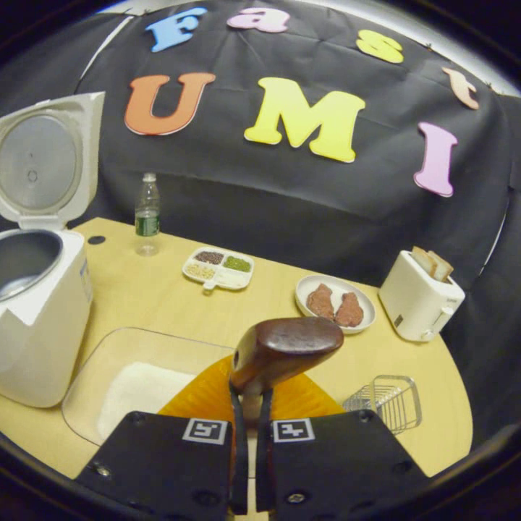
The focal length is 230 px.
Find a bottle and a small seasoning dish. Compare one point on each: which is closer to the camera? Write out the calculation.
Bottle: at (147, 200), depth ≈ 49.9 cm
Small seasoning dish: at (215, 266), depth ≈ 58.1 cm
Comparison: 49.9 < 58.1
Closer to the camera: bottle
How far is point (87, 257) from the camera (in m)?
0.52
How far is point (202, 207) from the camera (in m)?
0.76
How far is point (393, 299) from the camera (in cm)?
51.7
